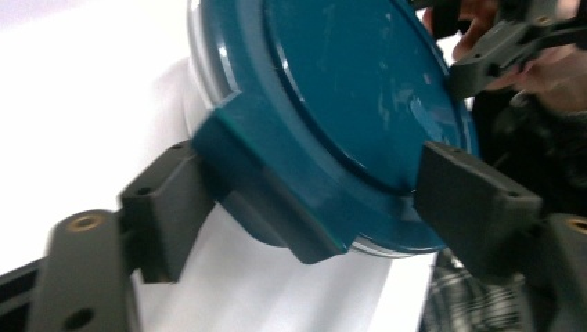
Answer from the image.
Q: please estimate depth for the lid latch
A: Around 8.3 centimeters.
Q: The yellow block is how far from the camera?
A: Not in frame.
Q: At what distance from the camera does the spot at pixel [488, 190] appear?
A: Around 7.5 centimeters.
